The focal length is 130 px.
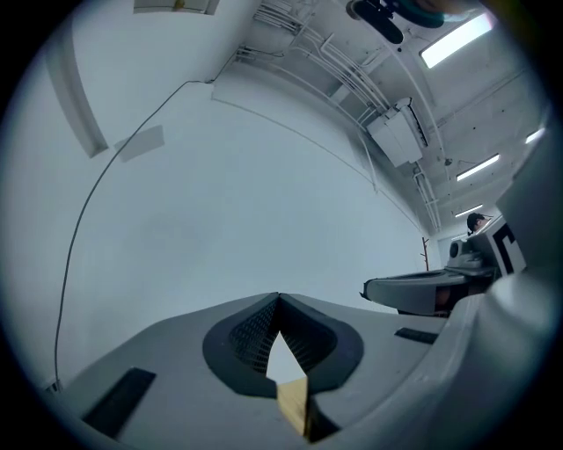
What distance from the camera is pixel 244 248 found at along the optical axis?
1.428ft

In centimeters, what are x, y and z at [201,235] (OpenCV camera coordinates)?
(-25.2, 3.1, 38.2)

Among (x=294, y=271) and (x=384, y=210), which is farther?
(x=384, y=210)

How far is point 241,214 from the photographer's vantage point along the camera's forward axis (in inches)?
18.27

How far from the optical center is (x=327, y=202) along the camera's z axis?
701mm

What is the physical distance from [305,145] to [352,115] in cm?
125.8

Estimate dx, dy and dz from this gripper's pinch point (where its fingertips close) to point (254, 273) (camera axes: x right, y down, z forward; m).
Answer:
(-0.096, 0.110, 0.315)

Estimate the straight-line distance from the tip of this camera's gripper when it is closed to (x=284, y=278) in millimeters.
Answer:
384

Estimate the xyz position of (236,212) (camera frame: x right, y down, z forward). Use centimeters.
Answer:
(-15.9, -4.6, 45.7)

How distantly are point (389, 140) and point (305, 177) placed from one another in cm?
159.9

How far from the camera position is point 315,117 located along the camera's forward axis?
1.007m

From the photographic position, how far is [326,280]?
1.798 ft

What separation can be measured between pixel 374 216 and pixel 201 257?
1.174 metres

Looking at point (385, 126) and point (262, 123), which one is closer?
point (262, 123)

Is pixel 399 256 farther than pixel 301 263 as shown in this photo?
Yes

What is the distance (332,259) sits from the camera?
1.966 feet

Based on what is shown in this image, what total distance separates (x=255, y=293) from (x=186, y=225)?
0.311 meters

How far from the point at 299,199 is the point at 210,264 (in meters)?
0.458

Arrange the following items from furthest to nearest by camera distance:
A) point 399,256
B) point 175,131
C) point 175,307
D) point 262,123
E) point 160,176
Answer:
point 399,256, point 262,123, point 175,131, point 160,176, point 175,307

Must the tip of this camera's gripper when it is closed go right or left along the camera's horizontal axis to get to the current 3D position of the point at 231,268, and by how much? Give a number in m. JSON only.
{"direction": "left", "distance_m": 0.164}

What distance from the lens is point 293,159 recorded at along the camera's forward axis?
2.225ft

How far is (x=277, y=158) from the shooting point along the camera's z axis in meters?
0.626

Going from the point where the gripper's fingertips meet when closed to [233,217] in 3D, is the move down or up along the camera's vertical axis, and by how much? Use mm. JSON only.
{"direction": "up", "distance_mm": 80}

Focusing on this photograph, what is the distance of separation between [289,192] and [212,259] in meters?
0.424

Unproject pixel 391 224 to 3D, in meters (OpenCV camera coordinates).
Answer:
(1.107, -0.007, 1.109)

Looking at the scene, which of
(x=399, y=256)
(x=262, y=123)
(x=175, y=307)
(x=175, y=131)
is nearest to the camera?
(x=175, y=307)

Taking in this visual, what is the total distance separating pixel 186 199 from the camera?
0.386 m
